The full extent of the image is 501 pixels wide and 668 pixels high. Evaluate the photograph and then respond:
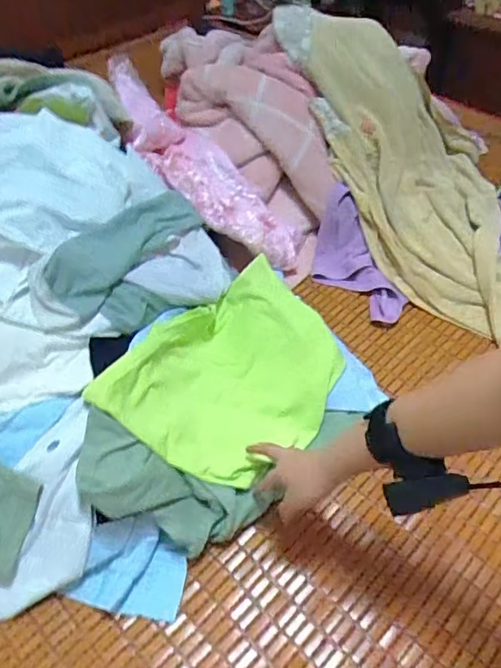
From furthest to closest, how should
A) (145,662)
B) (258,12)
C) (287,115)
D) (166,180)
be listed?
(258,12), (287,115), (166,180), (145,662)

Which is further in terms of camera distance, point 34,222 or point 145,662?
point 34,222

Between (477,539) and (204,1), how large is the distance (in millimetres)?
2136

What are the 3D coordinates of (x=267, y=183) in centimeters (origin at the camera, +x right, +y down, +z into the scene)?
(3.2, -27.9, 96.7)

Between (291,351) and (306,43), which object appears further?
(306,43)

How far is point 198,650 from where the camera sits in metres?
0.592

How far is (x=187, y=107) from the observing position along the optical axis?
1.055 metres

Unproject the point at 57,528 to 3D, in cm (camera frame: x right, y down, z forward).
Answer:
(-22.5, 22.7, 61.0)

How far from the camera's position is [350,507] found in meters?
0.689

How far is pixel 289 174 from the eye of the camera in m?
0.981

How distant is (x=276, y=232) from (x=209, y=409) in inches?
15.20

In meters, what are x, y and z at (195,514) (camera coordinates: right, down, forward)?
(-0.066, 0.218, 0.634)

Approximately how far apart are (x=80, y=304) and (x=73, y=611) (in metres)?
0.376

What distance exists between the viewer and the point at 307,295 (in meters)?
0.962

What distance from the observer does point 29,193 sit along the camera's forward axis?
2.434ft

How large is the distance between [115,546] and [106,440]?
0.413 feet

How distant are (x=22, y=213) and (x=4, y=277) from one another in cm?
10.4

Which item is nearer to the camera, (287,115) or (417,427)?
(417,427)

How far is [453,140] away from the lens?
115.1 centimetres

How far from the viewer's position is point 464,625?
59.7 cm

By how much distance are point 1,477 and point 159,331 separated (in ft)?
0.874

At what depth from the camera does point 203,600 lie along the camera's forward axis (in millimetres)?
621

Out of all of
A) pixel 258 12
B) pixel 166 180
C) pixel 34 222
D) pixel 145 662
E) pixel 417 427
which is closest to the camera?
pixel 417 427
